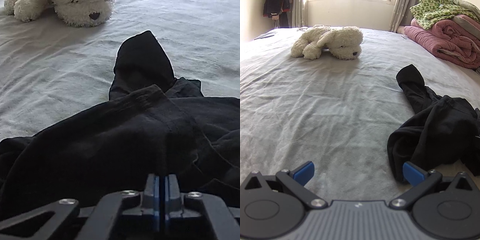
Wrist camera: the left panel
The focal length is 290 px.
If I'm looking through this camera, how far away is the black garment at [145, 140], in cm?

17.0 cm

How far off is the spot at pixel [105, 120] from whoever took this picture, in cm?

19.7 cm

Checking: how far is the spot at pixel [32, 202] from my camera right now, in cm?

18.3 cm

